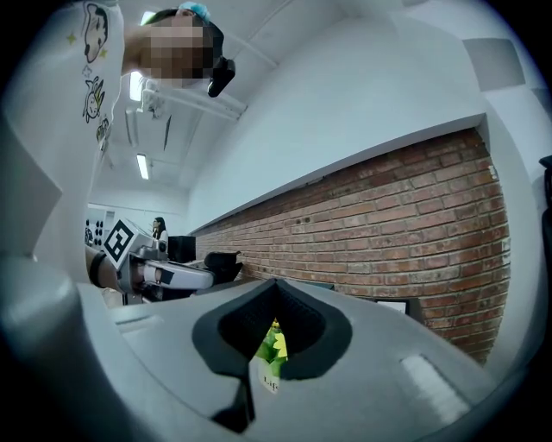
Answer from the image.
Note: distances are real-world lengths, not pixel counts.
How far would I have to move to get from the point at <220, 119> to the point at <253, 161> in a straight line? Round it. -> 59 inches
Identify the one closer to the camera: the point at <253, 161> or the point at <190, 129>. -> The point at <253, 161>
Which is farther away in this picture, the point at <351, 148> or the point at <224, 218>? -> The point at <224, 218>
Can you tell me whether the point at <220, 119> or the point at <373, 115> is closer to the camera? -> The point at <373, 115>
